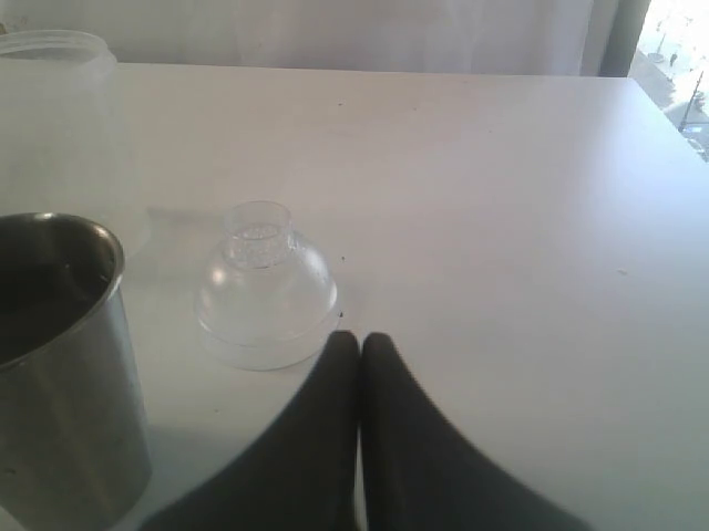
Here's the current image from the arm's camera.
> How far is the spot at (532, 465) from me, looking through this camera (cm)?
27.6 cm
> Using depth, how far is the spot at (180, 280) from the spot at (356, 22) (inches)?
19.8 in
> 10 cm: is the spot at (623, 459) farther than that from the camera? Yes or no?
yes
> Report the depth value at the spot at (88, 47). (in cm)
34.6 cm
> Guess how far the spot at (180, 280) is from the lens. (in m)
0.391 m
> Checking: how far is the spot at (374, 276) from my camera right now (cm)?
39.4 cm
